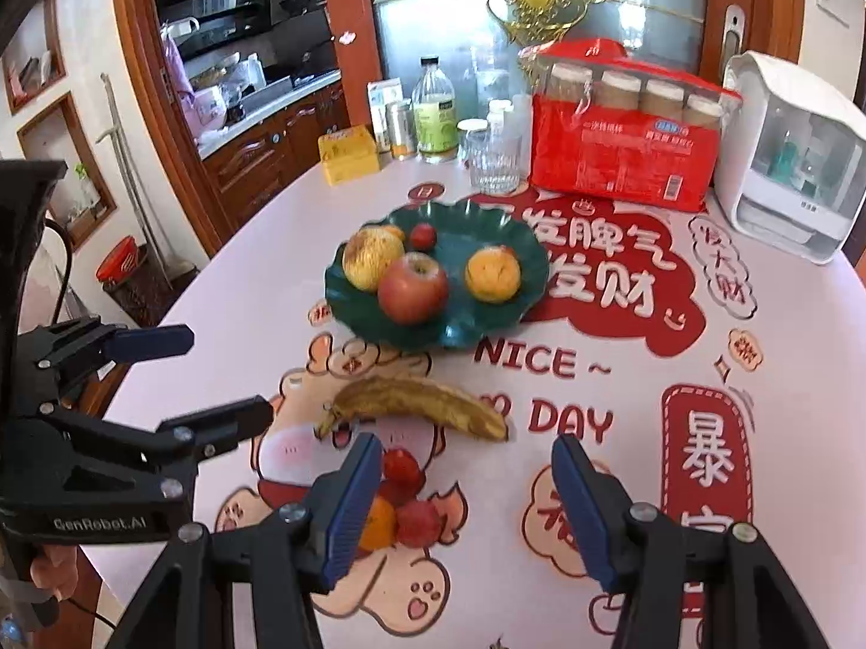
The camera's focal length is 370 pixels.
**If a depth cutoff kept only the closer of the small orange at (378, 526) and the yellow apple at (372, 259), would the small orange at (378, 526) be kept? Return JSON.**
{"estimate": "yes"}

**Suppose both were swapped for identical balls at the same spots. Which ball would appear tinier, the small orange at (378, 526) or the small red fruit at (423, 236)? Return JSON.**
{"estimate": "the small red fruit"}

